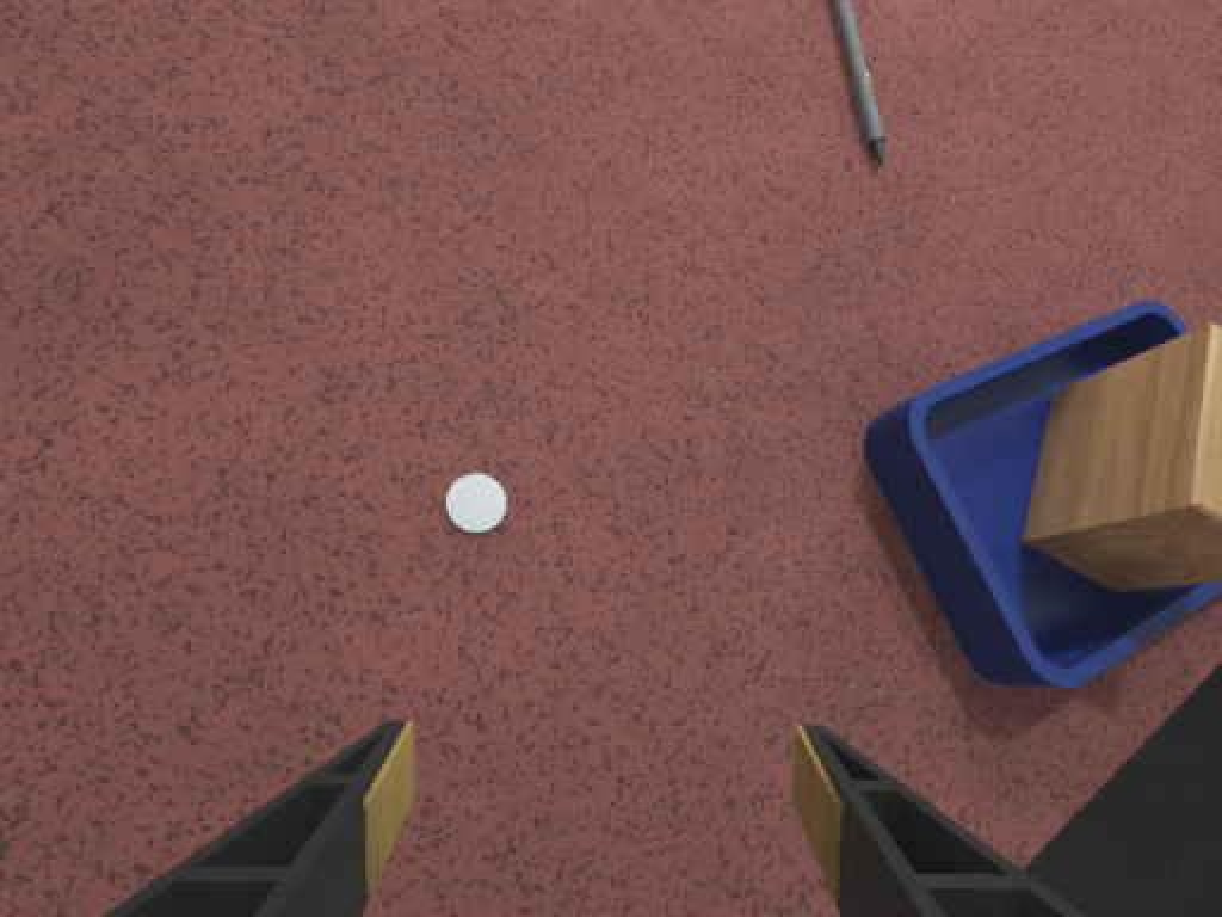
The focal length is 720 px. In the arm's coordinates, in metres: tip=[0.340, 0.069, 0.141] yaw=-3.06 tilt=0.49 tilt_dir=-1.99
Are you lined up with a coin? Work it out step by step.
Coin: pixel (476, 502)
Where the gripper would land: (531, 726)
Gap right in the image: about -0.020 m
Gap up in the image: about 0.069 m
Image right, in the arm's axes = (cos(yaw), sin(yaw)) = (cos(-3.06), sin(-3.06)) = (-0.997, -0.082)
Image up, in the arm's axes = (-sin(yaw), cos(yaw)) = (0.082, -0.997)
Move = gap right * image right + gap up * image up = -0.020 * (-0.997, -0.082) + 0.069 * (0.082, -0.997) = (0.026, -0.067) m
New position = tip + move = (0.340, 0.069) + (0.026, -0.067) = (0.366, 0.002) m
Distance to move = sqrt(0.026^2 + (-0.067)^2) = 0.072 m
Lined up (within 0.02 m)? 0.072 >= 0.02, so no
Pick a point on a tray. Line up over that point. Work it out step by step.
Tray: pixel (998, 500)
Where the gripper would land: (531, 726)
Gap right in the image: about 0.184 m
Gap up in the image: about 0.083 m
Image right, in the arm's axes = (cos(yaw), sin(yaw)) = (cos(-3.06), sin(-3.06)) = (-0.997, -0.082)
Image up, in the arm's axes = (-sin(yaw), cos(yaw)) = (0.082, -0.997)
Move = gap right * image right + gap up * image up = 0.184 * (-0.997, -0.082) + 0.083 * (0.082, -0.997) = (-0.177, -0.098) m
New position = tip + move = (0.340, 0.069) + (-0.177, -0.098) = (0.163, -0.029) m
Distance to move = sqrt((-0.177)^2 + (-0.098)^2) = 0.202 m
Lined up to begin with (within 0.02 m)? 0.202 >= 0.02, so no
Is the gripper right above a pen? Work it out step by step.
Pen: pixel (860, 77)
Where the gripper would land: (531, 726)
Gap right in the image: about 0.139 m
Gap up in the image: about 0.277 m
Image right, in the arm's axes = (cos(yaw), sin(yaw)) = (cos(-3.06), sin(-3.06)) = (-0.997, -0.082)
Image up, in the arm's axes = (-sin(yaw), cos(yaw)) = (0.082, -0.997)
Move = gap right * image right + gap up * image up = 0.139 * (-0.997, -0.082) + 0.277 * (0.082, -0.997) = (-0.116, -0.288) m
New position = tip + move = (0.340, 0.069) + (-0.116, -0.288) = (0.224, -0.219) m
Distance to move = sqrt((-0.116)^2 + (-0.288)^2) = 0.310 m
Lined up (within 0.02 m)? 0.310 >= 0.02, so no
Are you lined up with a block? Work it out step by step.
Block: pixel (1137, 469)
Where the gripper would land: (531, 726)
Gap right in the image: about 0.199 m
Gap up in the image: about 0.084 m
Image right, in the arm's axes = (cos(yaw), sin(yaw)) = (cos(-3.06), sin(-3.06)) = (-0.997, -0.082)
Image up, in the arm's axes = (-sin(yaw), cos(yaw)) = (0.082, -0.997)
Move = gap right * image right + gap up * image up = 0.199 * (-0.997, -0.082) + 0.084 * (0.082, -0.997) = (-0.192, -0.100) m
New position = tip + move = (0.340, 0.069) + (-0.192, -0.100) = (0.148, -0.031) m
Distance to move = sqrt((-0.192)^2 + (-0.100)^2) = 0.216 m
Lined up (within 0.02 m)? 0.216 >= 0.02, so no
